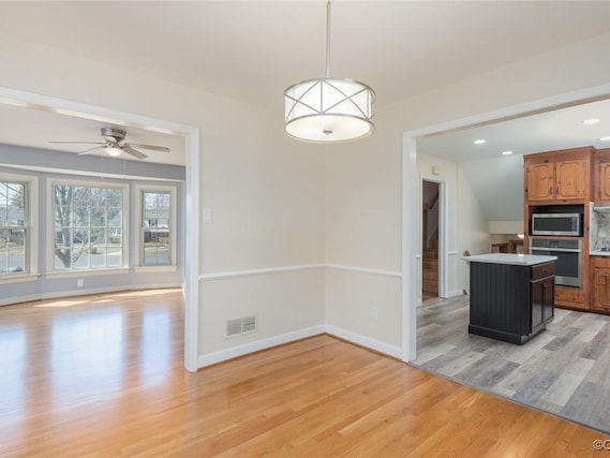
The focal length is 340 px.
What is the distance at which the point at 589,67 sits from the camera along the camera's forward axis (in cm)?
218

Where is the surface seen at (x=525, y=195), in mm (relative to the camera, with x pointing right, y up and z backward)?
(3711, 557, -5649)

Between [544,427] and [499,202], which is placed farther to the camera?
[499,202]

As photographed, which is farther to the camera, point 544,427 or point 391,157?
point 391,157

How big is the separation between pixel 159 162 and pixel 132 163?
1.53 feet

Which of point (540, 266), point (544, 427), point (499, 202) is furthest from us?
point (499, 202)

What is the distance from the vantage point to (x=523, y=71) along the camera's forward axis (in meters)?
2.47

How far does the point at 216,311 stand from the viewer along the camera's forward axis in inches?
129

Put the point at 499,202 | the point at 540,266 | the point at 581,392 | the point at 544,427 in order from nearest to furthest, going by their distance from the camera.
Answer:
the point at 544,427 < the point at 581,392 < the point at 540,266 < the point at 499,202

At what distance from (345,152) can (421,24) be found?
6.18ft

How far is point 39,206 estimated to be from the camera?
607 centimetres

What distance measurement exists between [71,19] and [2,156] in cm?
457

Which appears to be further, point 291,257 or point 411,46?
point 291,257

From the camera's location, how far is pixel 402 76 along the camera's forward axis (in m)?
2.78

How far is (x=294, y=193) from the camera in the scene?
3.86 m

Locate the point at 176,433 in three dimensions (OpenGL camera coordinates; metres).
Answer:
(-0.80, -1.27, -2.17)

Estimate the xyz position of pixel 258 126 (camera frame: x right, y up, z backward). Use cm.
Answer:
(-47, 106, -357)

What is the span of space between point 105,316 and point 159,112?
3.46 metres

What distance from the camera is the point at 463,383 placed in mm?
2782

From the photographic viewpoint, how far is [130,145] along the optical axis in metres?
4.49

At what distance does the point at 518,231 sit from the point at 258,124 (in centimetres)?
583

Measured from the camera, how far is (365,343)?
3641 millimetres

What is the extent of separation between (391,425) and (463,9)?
254 centimetres
